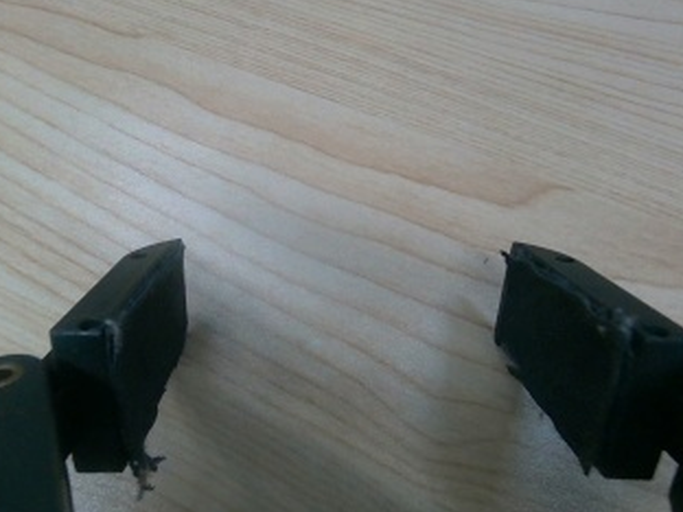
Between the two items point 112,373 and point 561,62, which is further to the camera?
point 561,62

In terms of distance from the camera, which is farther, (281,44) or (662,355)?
(281,44)

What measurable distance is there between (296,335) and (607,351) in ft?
0.273

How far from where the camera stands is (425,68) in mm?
180

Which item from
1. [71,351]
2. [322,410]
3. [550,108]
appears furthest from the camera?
[550,108]

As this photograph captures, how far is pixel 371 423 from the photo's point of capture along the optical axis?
0.130 m

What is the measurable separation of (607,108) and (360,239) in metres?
0.104

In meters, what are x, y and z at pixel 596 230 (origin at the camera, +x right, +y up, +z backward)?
(0.079, 0.008, -0.157)

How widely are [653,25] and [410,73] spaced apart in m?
0.100

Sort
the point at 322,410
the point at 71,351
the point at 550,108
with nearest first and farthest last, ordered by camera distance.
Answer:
the point at 71,351 < the point at 322,410 < the point at 550,108

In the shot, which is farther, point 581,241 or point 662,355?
point 581,241

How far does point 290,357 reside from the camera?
134 mm

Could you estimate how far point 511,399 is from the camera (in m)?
0.135

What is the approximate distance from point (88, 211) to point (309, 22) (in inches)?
4.34

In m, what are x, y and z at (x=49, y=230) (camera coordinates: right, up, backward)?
(-0.095, 0.008, -0.144)

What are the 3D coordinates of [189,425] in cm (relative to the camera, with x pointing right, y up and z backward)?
(-4.1, -4.6, -12.5)

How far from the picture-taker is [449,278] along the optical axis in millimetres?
148

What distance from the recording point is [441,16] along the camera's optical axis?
194mm

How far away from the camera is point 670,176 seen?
0.168 meters

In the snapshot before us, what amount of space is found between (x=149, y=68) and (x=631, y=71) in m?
0.180

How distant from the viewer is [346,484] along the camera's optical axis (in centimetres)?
12.3

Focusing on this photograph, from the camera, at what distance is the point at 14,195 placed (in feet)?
0.486

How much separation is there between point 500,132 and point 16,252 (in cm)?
16.5
